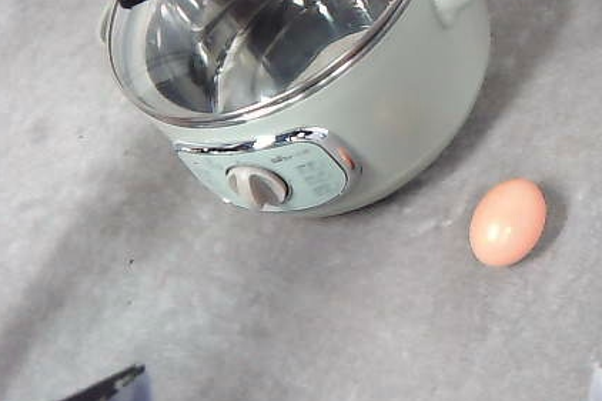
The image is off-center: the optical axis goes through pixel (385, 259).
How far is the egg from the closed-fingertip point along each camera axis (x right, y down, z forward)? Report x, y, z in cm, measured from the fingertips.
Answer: [7.5, -5.1, 25.7]
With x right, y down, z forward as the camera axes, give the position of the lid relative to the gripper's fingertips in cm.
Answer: [-10.2, -19.7, 36.2]
